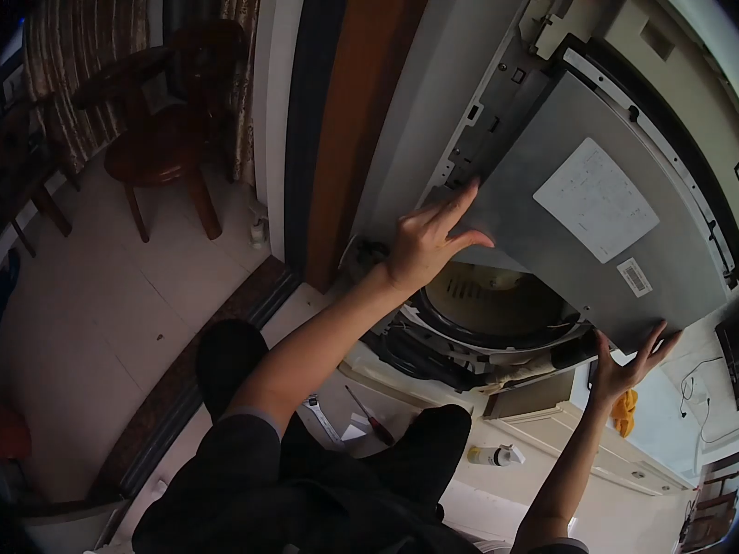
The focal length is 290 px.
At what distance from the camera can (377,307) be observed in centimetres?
32.6

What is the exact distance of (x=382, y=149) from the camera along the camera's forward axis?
71.9 cm

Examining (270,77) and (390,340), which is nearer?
(270,77)

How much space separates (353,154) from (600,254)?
42.5cm

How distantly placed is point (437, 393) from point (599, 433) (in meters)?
0.57

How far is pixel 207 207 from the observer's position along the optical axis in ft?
3.08

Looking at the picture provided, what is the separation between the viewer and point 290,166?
1.920 feet

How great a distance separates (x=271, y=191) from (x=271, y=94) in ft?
0.95

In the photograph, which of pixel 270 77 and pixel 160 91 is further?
pixel 160 91

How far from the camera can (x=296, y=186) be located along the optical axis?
0.62 m

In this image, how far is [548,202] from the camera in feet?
0.76

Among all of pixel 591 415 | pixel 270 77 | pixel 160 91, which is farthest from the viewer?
pixel 160 91

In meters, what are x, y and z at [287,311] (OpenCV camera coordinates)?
(-0.254, 0.108, 0.851)

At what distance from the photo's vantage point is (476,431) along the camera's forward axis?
83.6cm

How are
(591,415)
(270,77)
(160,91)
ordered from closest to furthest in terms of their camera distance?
(591,415), (270,77), (160,91)

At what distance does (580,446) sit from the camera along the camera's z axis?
0.28 metres

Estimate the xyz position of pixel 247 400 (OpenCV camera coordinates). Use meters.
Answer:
(-0.133, 0.133, 0.267)

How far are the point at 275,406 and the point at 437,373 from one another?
0.64m

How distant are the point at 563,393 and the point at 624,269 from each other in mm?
477

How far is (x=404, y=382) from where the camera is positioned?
81.1cm

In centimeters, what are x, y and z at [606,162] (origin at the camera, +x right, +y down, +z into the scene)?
(20.6, -10.0, 16.8)

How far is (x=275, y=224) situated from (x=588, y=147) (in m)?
0.80

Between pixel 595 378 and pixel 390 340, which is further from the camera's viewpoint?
pixel 390 340
